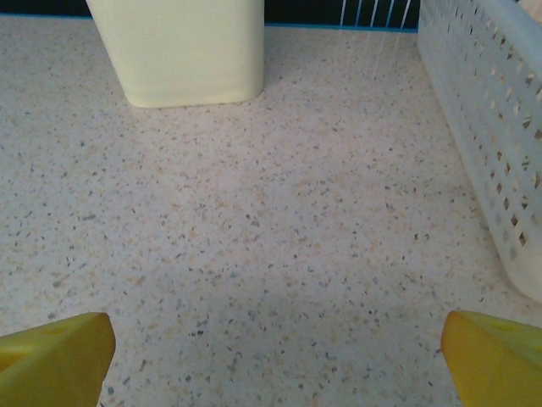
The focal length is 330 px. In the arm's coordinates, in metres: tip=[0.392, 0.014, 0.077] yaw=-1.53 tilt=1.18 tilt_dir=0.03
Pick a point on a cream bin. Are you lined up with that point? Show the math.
Cream bin: at (182, 51)
Going straight down, the gripper lands at: (273, 387)
Gap right in the picture ≈ -0.066 m
Gap up in the picture ≈ 0.206 m
Picture right, in the arm's axes = (cos(yaw), sin(yaw)) = (cos(-1.53), sin(-1.53)) = (0.041, -0.999)
Picture up, in the arm's axes = (-sin(yaw), cos(yaw)) = (0.999, 0.041)
Move = gap right × picture right + gap up × picture up = -0.066 × (0.041, -0.999) + 0.206 × (0.999, 0.041) = (0.203, 0.074) m
Goal = tip + move = (0.392, 0.014) + (0.203, 0.074) = (0.595, 0.088) m
Distance to move = √(0.203² + 0.074²) = 0.216 m
Lined up (within 0.02 m)? 0.216 ≥ 0.02, so no
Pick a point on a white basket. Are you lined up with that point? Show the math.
White basket: at (483, 127)
Going straight down, the gripper lands at: (273, 387)
Gap right in the picture ≈ 0.124 m
Gap up in the picture ≈ 0.129 m
Picture right, in the arm's axes = (cos(yaw), sin(yaw)) = (cos(-1.53), sin(-1.53)) = (0.041, -0.999)
Picture up, in the arm's axes = (-sin(yaw), cos(yaw)) = (0.999, 0.041)
Move = gap right × picture right + gap up × picture up = 0.124 × (0.041, -0.999) + 0.129 × (0.999, 0.041) = (0.134, -0.119) m
Goal = tip + move = (0.392, 0.014) + (0.134, -0.119) = (0.526, -0.105) m
Distance to move = √(0.134² + (-0.119)²) = 0.179 m
Lined up (within 0.02 m)? 0.179 ≥ 0.02, so no
